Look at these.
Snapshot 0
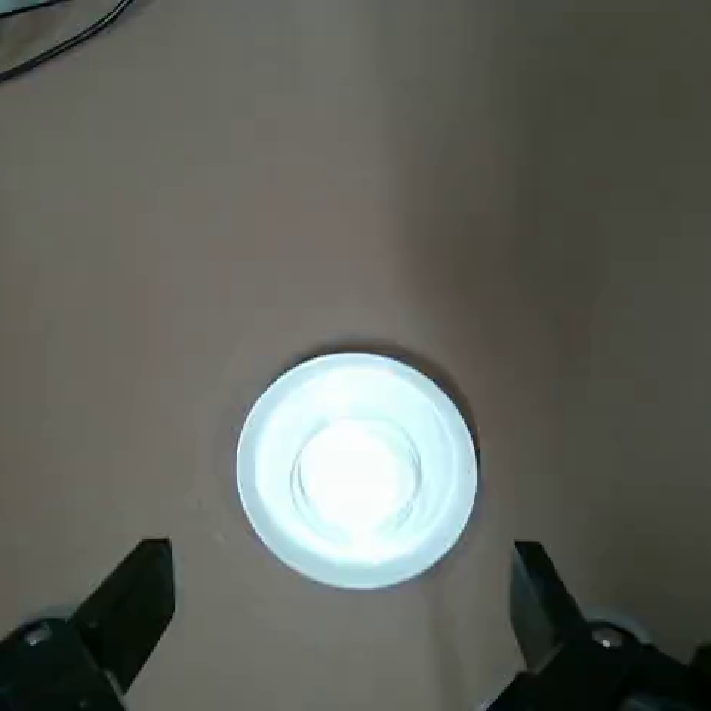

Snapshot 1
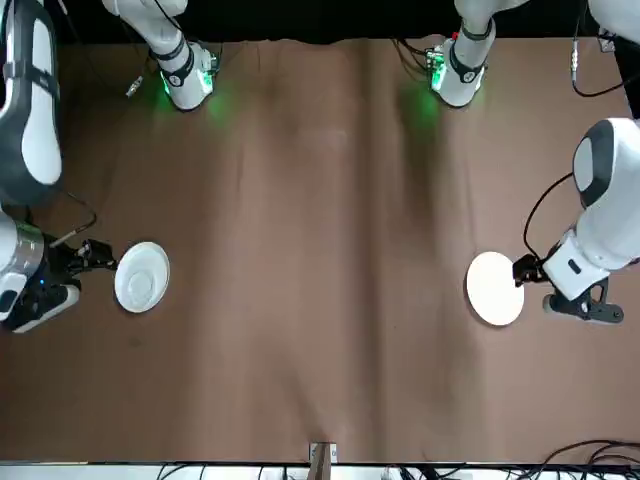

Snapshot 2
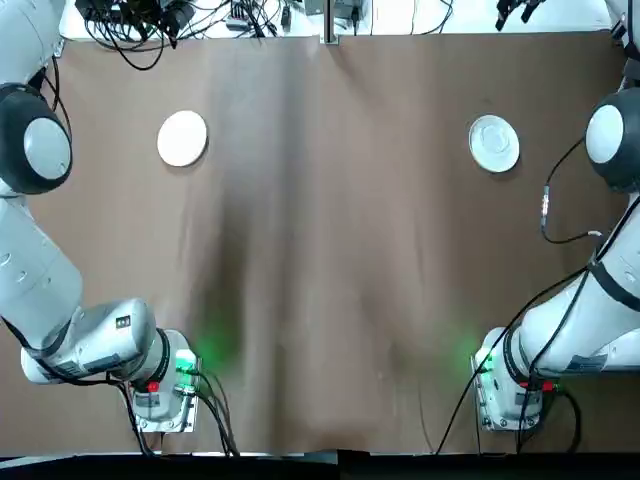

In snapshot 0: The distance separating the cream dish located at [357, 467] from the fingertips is 11.7 in.
